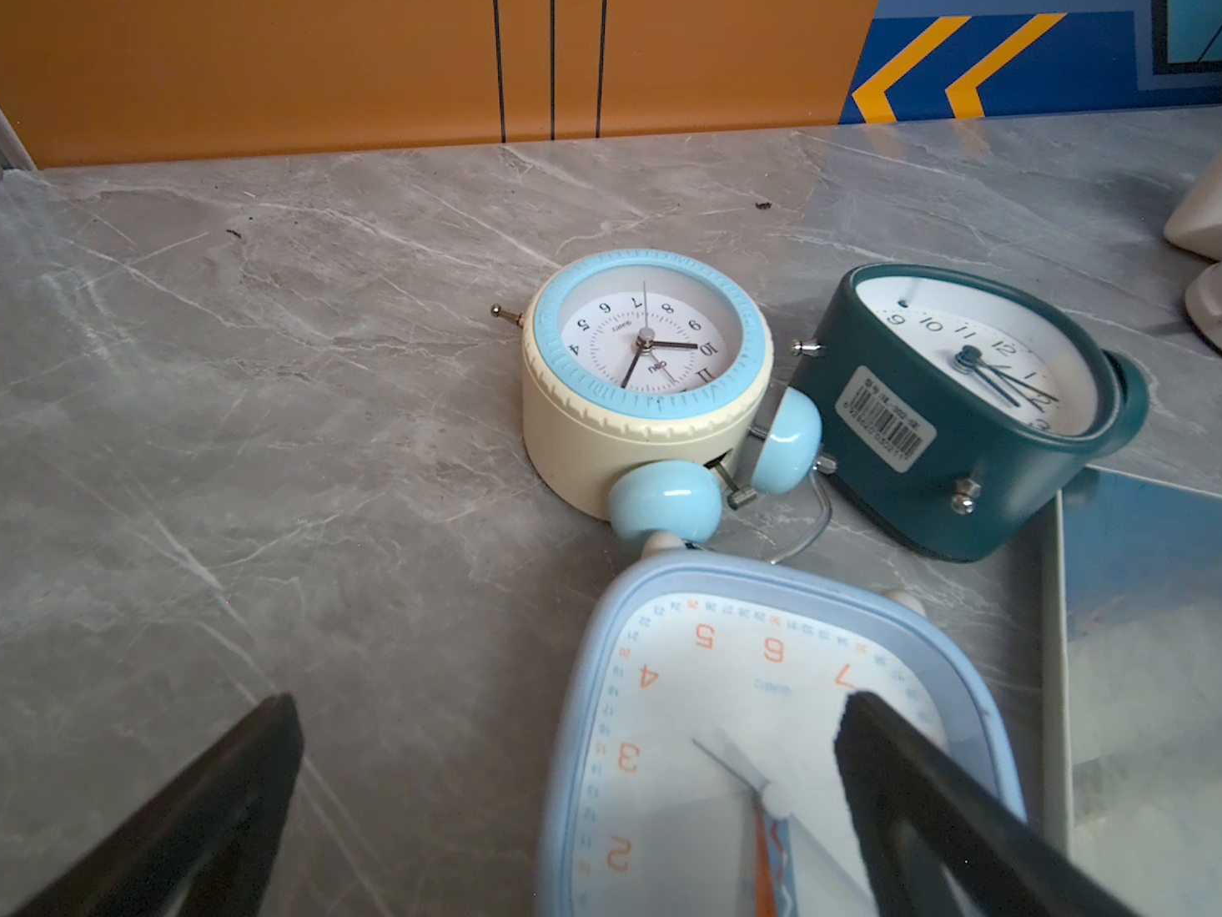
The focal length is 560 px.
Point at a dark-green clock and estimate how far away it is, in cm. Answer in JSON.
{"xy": [950, 420], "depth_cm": 16.1}
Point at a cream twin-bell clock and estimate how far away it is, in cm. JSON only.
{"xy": [644, 385], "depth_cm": 17.6}
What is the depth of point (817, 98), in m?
0.446
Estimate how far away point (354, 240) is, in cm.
30.0
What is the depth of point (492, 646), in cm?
16.6
